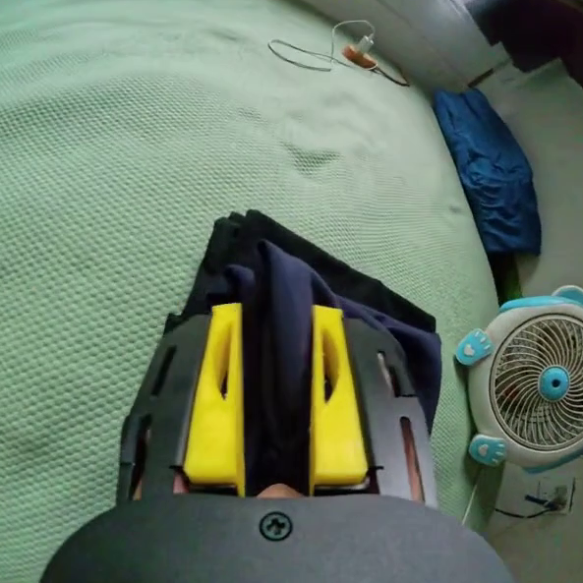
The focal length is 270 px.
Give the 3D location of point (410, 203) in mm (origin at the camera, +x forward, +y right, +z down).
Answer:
(469, 218, -166)

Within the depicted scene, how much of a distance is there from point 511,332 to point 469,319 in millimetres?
118

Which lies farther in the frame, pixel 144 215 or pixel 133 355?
pixel 144 215

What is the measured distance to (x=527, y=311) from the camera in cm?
33.1

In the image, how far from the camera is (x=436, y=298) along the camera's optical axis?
1.354 feet

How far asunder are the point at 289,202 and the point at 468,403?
0.42m

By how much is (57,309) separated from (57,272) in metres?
0.03

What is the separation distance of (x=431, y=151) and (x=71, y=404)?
2.870ft

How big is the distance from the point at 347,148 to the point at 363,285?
278mm

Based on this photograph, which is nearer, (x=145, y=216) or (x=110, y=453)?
(x=110, y=453)

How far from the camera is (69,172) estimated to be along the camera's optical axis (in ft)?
0.63

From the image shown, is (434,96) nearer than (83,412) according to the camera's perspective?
No

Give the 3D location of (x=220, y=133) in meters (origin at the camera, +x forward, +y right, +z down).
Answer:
(0.292, -0.082, -0.189)

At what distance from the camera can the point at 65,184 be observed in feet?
0.61

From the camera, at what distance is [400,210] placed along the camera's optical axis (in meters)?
0.44

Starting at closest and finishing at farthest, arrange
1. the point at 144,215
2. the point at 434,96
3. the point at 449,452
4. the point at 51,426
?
the point at 51,426
the point at 144,215
the point at 449,452
the point at 434,96

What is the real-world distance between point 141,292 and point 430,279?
41.2cm

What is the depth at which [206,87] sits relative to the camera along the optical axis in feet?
1.02

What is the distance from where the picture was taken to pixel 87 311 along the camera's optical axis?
0.560ft

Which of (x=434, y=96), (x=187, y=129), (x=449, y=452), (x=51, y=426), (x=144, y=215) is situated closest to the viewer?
(x=51, y=426)

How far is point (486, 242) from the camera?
2.117 ft

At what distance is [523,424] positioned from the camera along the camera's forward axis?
293 mm

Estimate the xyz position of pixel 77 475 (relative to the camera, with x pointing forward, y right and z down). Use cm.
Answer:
(13.0, -15.5, 12.8)
